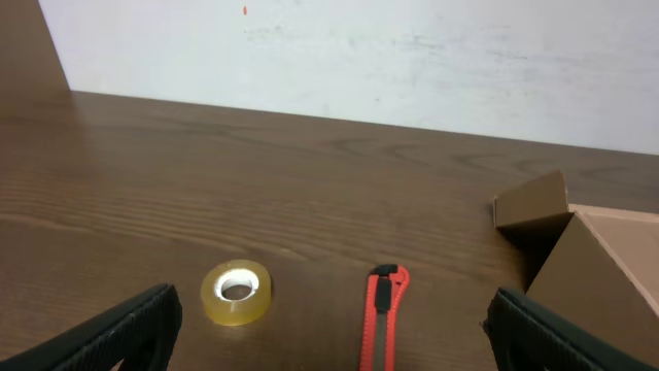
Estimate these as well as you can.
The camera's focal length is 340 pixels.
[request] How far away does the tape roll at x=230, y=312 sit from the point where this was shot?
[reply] approximately 26.0 centimeters
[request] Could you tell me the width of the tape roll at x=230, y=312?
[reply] approximately 5.5 centimeters
